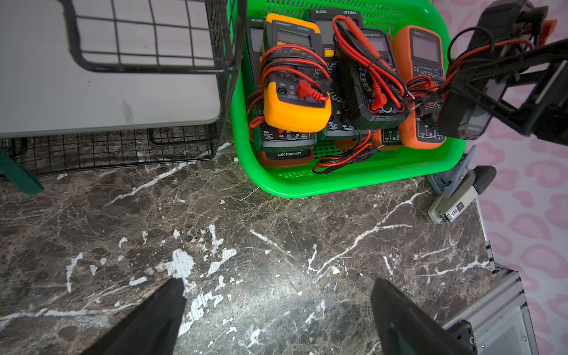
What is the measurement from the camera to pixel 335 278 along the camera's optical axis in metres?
0.338

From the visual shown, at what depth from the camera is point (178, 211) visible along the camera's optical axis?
0.273 metres

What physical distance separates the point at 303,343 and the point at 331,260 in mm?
125

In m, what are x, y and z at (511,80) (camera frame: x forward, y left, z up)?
(0.187, -0.221, 0.085)

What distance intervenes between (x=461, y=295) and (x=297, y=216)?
1.383 feet

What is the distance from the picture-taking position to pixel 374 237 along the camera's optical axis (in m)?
0.371

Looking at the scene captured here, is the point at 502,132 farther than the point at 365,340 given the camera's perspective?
Yes

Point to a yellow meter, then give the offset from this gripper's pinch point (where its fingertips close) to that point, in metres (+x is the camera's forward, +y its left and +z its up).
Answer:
[295,113], offset (0.089, -0.017, 0.105)

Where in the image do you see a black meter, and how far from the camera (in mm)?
(369, 91), 228 mm

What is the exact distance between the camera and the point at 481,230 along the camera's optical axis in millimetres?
472

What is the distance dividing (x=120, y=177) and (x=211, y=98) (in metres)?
0.202

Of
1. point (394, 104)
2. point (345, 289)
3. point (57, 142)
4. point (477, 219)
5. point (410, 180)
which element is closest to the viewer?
point (394, 104)

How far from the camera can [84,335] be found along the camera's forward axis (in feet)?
0.759

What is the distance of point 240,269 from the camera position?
292 mm

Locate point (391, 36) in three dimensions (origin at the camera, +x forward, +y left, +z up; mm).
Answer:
(335, -194, 222)

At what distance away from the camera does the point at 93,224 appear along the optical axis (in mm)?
243

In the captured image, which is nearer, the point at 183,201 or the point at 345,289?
the point at 183,201

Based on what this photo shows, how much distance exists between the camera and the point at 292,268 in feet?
1.037

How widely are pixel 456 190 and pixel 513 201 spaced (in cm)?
22.1
